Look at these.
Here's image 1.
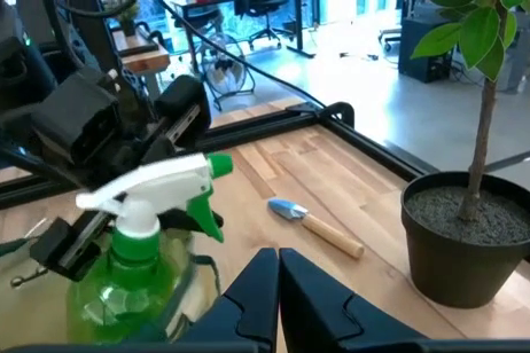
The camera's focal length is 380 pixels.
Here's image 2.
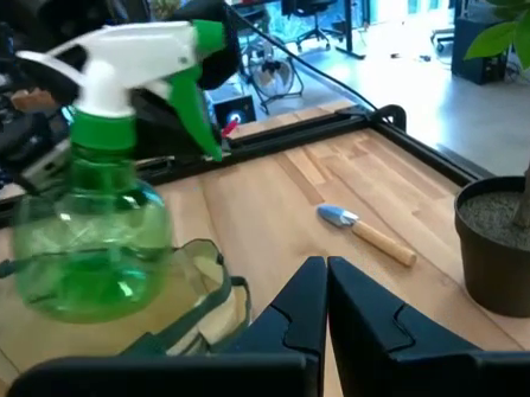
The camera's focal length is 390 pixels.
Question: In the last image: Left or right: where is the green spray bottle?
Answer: left

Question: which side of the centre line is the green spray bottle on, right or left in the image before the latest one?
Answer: left

